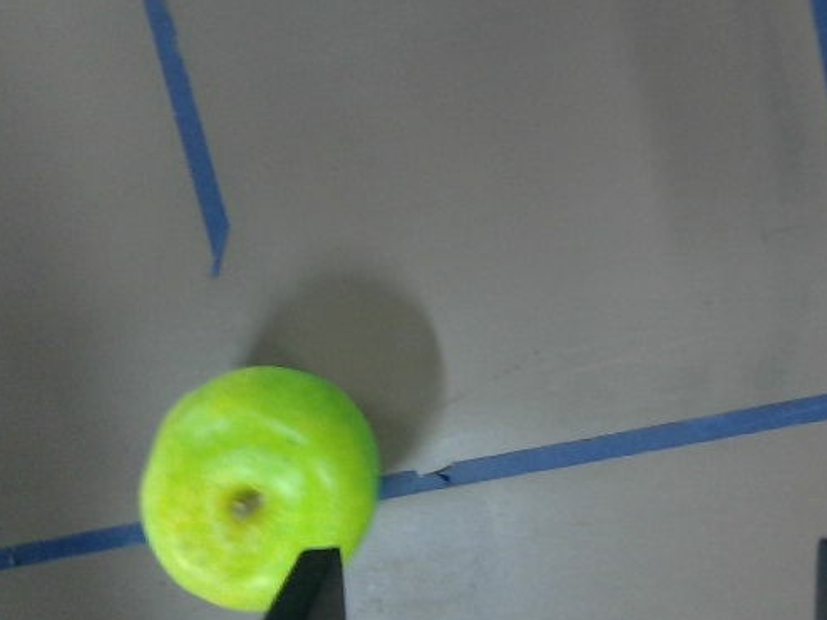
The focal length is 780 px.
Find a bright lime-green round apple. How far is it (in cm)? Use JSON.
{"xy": [263, 473], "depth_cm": 27.4}
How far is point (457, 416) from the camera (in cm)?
31.0
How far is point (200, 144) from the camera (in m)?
0.30
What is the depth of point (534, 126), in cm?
29.0
